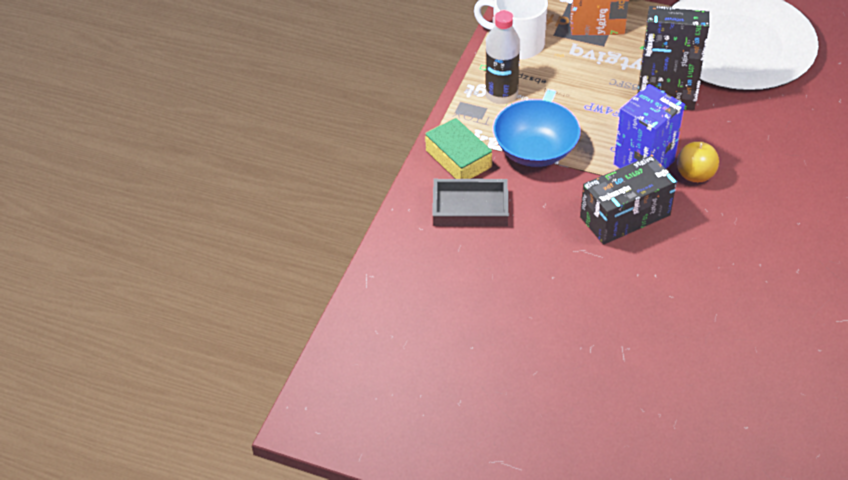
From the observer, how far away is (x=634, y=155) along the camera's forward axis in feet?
6.587

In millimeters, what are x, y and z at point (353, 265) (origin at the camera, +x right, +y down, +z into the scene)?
(-104, 38, 1937)

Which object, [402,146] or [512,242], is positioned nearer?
[512,242]

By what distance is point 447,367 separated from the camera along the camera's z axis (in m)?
1.813

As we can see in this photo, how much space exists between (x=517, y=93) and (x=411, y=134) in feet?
4.308

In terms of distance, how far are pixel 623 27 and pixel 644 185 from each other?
1.407 ft

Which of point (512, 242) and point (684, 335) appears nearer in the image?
point (684, 335)

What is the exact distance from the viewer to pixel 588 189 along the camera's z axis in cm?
192.6

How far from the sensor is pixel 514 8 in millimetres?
2251

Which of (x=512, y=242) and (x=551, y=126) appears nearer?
(x=512, y=242)

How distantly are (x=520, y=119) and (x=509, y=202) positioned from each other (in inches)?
6.35

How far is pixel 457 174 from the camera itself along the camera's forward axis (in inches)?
79.97

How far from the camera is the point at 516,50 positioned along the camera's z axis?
6.820 ft

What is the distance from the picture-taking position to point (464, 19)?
3763mm

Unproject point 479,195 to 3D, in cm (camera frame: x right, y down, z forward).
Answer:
(8.5, -6.8, 202.1)

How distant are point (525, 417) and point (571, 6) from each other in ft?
2.699

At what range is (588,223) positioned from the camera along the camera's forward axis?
1.970 meters
